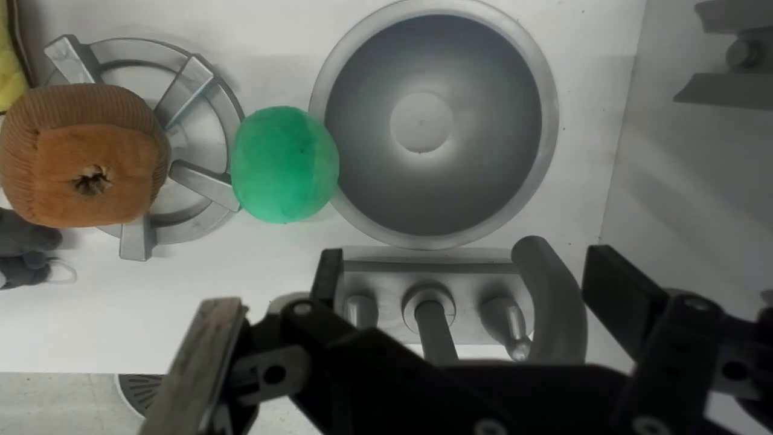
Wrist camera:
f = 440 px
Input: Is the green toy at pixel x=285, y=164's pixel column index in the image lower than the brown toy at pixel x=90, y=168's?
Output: no
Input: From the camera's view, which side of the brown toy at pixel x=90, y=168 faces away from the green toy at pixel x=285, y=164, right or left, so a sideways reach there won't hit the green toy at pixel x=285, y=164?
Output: left
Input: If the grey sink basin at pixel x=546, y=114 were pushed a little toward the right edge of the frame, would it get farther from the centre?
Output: yes
